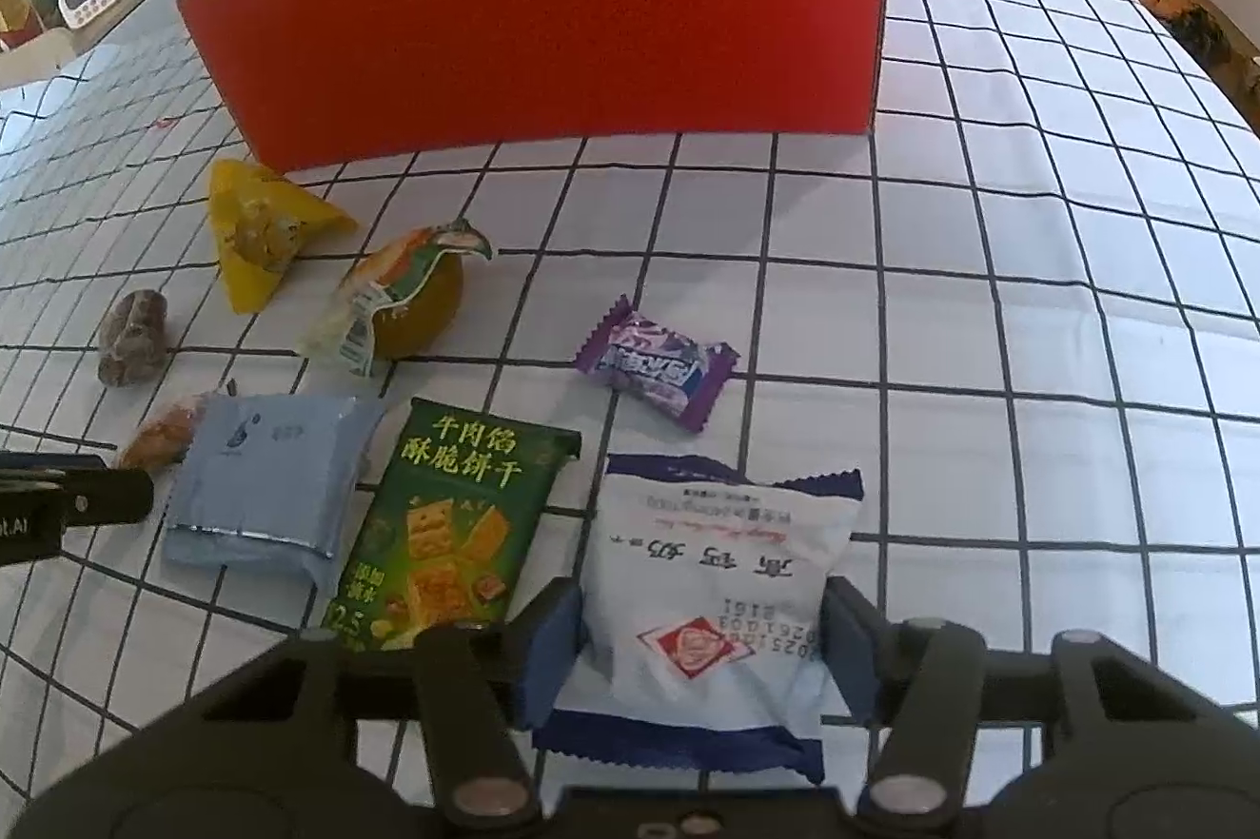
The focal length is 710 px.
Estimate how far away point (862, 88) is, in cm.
24.3
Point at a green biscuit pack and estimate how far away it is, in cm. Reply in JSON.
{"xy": [452, 530], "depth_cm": 17.3}
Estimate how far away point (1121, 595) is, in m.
0.163
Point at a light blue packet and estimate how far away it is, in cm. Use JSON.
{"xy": [261, 483], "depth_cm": 17.5}
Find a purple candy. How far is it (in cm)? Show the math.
Position in the image: (656, 365)
Edge pixels: (596, 327), (719, 394)
Apparent size = sqrt((719 - 596)**2 + (394 - 327)**2) = 140 px
Physical size ~ 4.1 cm
Distance from the camera = focal length * physical size / apparent size = 710 * 4.1 / 140 = 20.8 cm
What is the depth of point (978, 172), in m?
0.251
